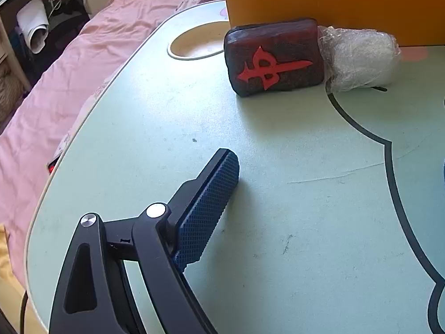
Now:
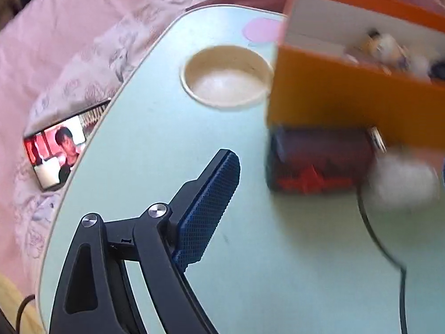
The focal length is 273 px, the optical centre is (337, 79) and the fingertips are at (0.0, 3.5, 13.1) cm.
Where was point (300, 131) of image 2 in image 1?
[250, 27]
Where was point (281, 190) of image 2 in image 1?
[244, 89]
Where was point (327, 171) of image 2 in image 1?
[278, 52]
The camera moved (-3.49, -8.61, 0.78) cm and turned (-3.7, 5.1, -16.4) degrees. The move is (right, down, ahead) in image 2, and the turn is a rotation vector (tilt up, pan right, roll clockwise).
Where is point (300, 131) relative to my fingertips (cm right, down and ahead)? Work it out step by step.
Match in image 1: (250, 27)
Lens distortion: small
With the camera's turn undone = (250, 27) rotated by (3.7, -5.1, 16.4) degrees = (243, -20)
Disparity in y = -20 - 131 = -151 px
Pixels from centre = -20 - 79 = -99 px
Depth = (focal length * move down - pixels from centre * move ahead) / disparity = (273 * (-8.61) - (-99) * 0.78) / (-151) = (-2350.53 - (-77.22)) / (-151) = -2273.31 / (-151) = 15.1 cm
Right of the camera = (x - centre x) * depth / focal length = (300 - 337) * 15.1 / 273 = -2.0 cm
Down from the camera = (y - centre y) * depth / focal length = (131 - 79) * 15.1 / 273 = 2.9 cm
Offset = (right, down, depth) - fingertips = (-2.0, 2.9, 15.1) - (0.0, 3.5, 13.1) = (-2.0, -0.6, 2.0) cm
Between the fingers? no
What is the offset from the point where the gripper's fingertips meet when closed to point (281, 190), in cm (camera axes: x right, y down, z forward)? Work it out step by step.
Match in image 1: (244, 89)
Lens distortion: significant, but it mostly cancels in the depth
With the camera's turn undone = (244, 89) rotated by (3.7, -5.1, 16.4) degrees = (220, 40)
Disparity in y = 40 - 190 = -150 px
Pixels from centre = 40 - 79 = -39 px
Depth = (focal length * move down - pixels from centre * move ahead) / disparity = (273 * (-8.61) - (-39) * 0.78) / (-150) = (-2350.53 - (-30.42)) / (-150) = -2320.11 / (-150) = 15.5 cm
Right of the camera ≈ -3.4 cm
Down from the camera ≈ 6.8 cm
Offset = (right, down, depth) - fingertips = (-3.4, 6.8, 15.5) - (0.0, 3.5, 13.1) = (-3.4, 3.3, 2.4) cm
Between the fingers? no
